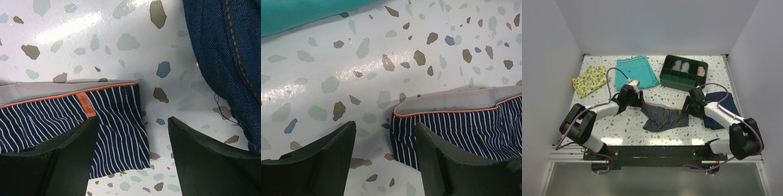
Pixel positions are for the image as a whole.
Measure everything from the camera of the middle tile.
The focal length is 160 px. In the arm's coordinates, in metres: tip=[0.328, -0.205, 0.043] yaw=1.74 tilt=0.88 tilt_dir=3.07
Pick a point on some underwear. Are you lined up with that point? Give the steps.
Underwear: pixel (456, 130)
Spot straight below the gripper: (378, 121)
Error right in the picture ≈ 0.090 m
Error up in the picture ≈ -0.011 m
Picture right, in the arm's axes = (cos(yaw), sin(yaw)) = (cos(1.74), sin(1.74)) = (-0.168, 0.986)
Picture up, in the arm's axes = (-sin(yaw), cos(yaw)) = (-0.986, -0.168)
Move = error right * picture right + error up * picture up = 0.090 * (-0.168, 0.986) + (-0.011) * (-0.986, -0.168) = (-0.004, 0.091) m
Target = tip + move = (0.328, -0.205) + (-0.004, 0.091) = (0.324, -0.114) m
Length of the move = sqrt((-0.004)^2 + 0.091^2) = 0.091 m
Lined up (within 0.02 m)? 0.091 >= 0.02, so no
